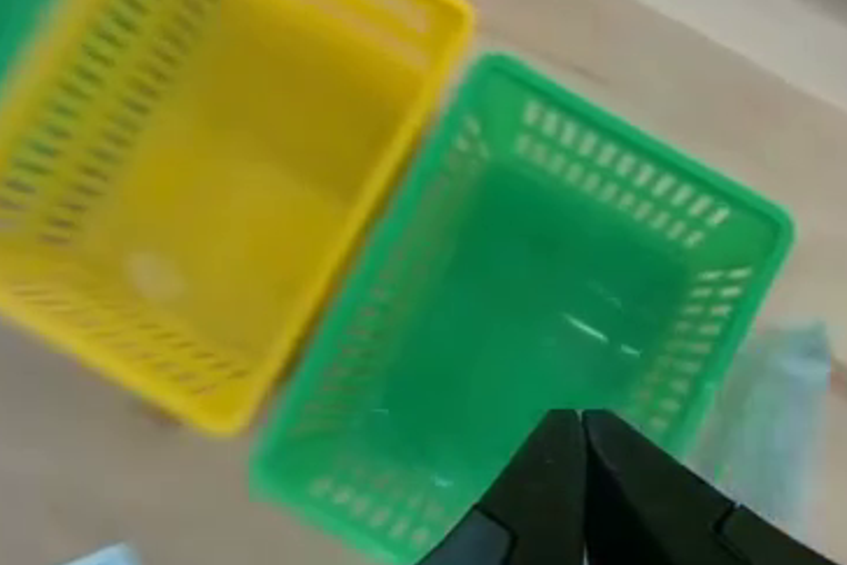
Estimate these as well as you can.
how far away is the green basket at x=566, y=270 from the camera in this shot Approximately 28.9 centimeters
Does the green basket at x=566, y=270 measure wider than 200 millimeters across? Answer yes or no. No
